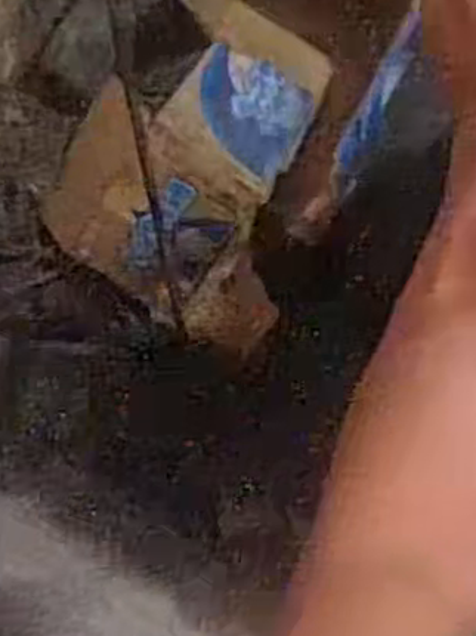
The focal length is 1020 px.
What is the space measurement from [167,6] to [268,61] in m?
0.15

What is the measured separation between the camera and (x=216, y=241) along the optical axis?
4.715ft

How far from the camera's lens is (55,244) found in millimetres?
1457

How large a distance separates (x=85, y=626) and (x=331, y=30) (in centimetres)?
81.2

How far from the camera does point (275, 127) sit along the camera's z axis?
1415mm

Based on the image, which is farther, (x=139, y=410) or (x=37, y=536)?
(x=139, y=410)

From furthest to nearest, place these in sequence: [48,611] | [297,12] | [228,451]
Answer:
1. [228,451]
2. [297,12]
3. [48,611]

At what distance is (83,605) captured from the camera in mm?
1220

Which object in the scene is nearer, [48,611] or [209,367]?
[48,611]

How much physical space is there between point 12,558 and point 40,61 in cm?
71.7

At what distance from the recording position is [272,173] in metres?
1.42

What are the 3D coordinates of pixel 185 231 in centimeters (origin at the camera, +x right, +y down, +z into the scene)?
(-7.1, -11.8, 141.8)

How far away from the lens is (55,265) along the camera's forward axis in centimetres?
145.6

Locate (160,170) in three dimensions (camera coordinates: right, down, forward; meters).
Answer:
(-0.103, -0.197, 1.397)

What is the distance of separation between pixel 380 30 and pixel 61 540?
76.2 centimetres

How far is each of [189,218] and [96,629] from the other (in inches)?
22.01

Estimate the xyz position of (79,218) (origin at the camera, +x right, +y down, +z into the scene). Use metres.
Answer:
(-0.217, -0.136, 1.433)

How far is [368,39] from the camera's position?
1.33 m

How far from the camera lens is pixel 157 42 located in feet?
4.57

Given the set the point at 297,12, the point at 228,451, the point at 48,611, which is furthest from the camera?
the point at 228,451

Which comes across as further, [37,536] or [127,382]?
[127,382]

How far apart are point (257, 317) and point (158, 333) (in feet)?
0.47

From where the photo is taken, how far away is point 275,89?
1.40 meters
